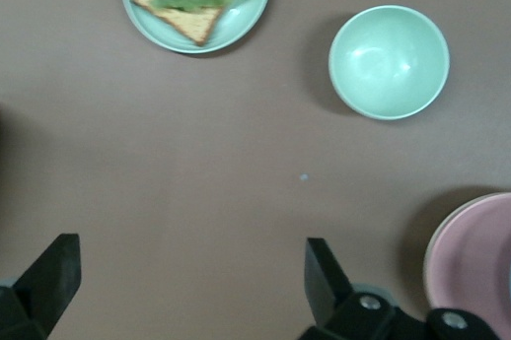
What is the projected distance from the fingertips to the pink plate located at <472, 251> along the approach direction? 27.8 centimetres.
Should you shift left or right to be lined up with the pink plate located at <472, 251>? Right.
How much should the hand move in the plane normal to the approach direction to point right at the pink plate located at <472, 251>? Right: 31.4 centimetres and down: 12.8 centimetres.
